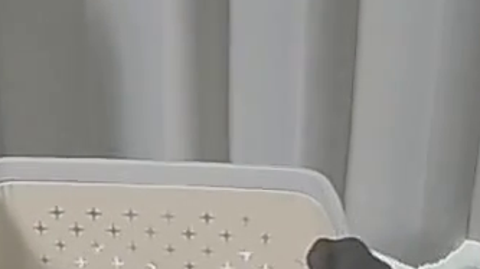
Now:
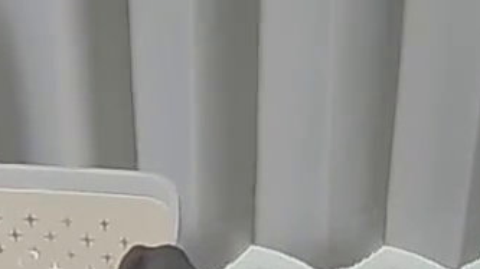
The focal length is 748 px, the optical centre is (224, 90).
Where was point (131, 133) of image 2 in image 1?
[226, 132]
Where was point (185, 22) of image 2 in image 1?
[292, 20]
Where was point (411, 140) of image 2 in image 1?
out of view
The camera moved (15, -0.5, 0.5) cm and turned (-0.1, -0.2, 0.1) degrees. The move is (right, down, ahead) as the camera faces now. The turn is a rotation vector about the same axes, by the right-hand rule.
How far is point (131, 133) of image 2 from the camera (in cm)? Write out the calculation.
In image 1: (226, 132)
Lens distortion: small
Without the rotation = (226, 132) rotated by (0.1, 0.2, -0.1) degrees = (229, 131)
Parallax in x = 229 − 131 = 98 px
Pixels from centre = 229 − 224 = 5 px
Depth = (focal length × move right − pixels from centre × move ahead) / parallax = (748 × 15 − 5 × 0.5) / 98 = (11220 − 2.5) / 98 = 11217.5 / 98 = 114.5 cm
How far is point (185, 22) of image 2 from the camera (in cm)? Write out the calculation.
In image 1: (292, 20)
Lens distortion: small
Without the rotation = (292, 20) rotated by (0.1, 0.2, -0.1) degrees = (295, 19)
Parallax in x = 295 − 185 = 110 px
Pixels from centre = 295 − 224 = 71 px
Depth = (focal length × move right − pixels from centre × move ahead) / parallax = (748 × 15 − 71 × 0.5) / 110 = (11220 − 35.5) / 110 = 11184.5 / 110 = 101.7 cm
